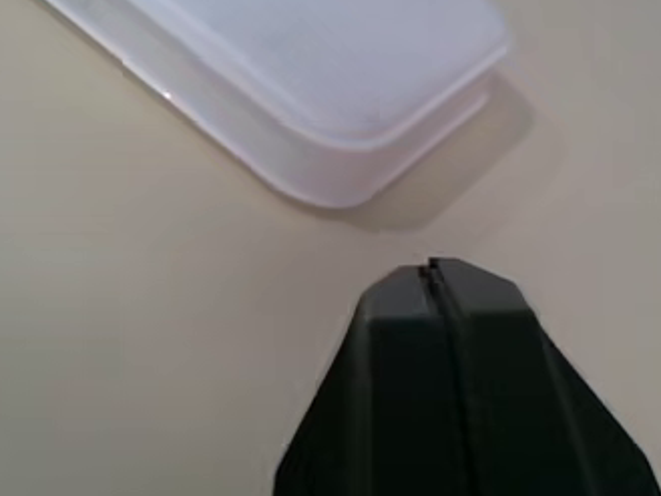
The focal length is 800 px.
Could you estimate how far pixel x=306, y=424 is from the camera? -> 75 mm
Estimate the distance from the camera to pixel x=294, y=107. -> 155 mm
camera to pixel x=167, y=41 distance pls -> 165 mm
